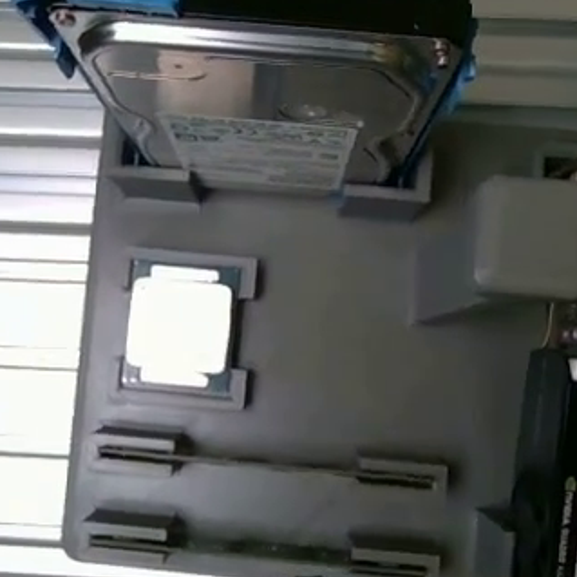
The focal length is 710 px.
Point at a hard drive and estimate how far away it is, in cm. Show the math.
Pixel: (252, 69)
Edge pixels: (43, 35), (459, 92)
Span in pixels = sqrt((459 - 43)^2 + (92 - 35)^2) = 420 px
Actual span: about 10.9 cm
Distance from the camera = focal length * actual span / span in pixels = 710 * 10.9 / 420 = 18.4 cm
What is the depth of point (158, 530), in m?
0.286
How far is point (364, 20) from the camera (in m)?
0.164
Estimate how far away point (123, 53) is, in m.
0.178
